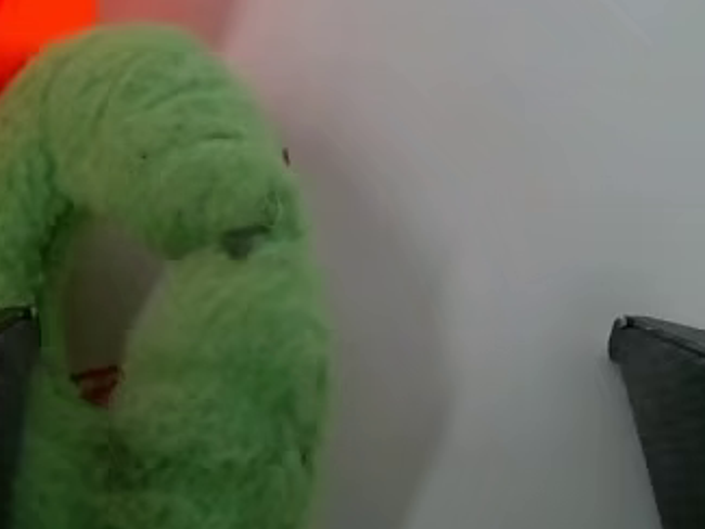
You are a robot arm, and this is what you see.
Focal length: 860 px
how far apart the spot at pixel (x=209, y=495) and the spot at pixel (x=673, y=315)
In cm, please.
6.2 centimeters.
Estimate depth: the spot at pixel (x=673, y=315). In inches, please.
4.3 inches.
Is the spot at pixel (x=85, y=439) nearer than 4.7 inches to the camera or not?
Yes.
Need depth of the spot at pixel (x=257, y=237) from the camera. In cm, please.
8.9 centimeters.
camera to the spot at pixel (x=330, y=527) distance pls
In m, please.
0.096 meters.
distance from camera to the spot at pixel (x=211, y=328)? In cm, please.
8.4 centimeters.
